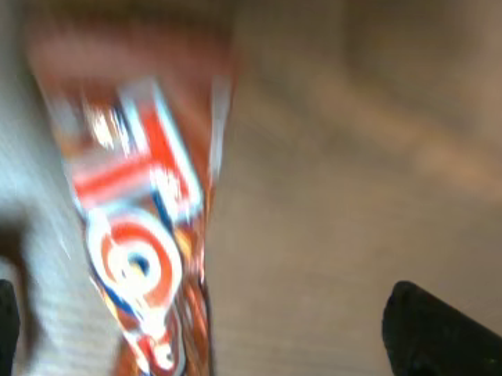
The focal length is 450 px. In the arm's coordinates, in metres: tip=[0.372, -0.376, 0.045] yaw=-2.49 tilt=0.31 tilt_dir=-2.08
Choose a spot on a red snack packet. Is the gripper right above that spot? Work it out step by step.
Red snack packet: at (133, 79)
Spot straight below the gripper: (171, 257)
Error right in the picture: about -0.004 m
Error up in the picture: about 0.039 m
Picture right, in the arm's axes = (cos(yaw), sin(yaw)) = (cos(-2.49), sin(-2.49)) = (-0.795, -0.606)
Picture up, in the arm's axes = (-sin(yaw), cos(yaw)) = (0.606, -0.795)
Move = error right * picture right + error up * picture up = -0.004 * (-0.795, -0.606) + 0.039 * (0.606, -0.795) = (0.027, -0.029) m
New position = tip + move = (0.372, -0.376) + (0.027, -0.029) = (0.399, -0.405) m
Length of the move = sqrt(0.027^2 + (-0.029)^2) = 0.040 m
Lined up (within 0.02 m)? 0.040 >= 0.02, so no
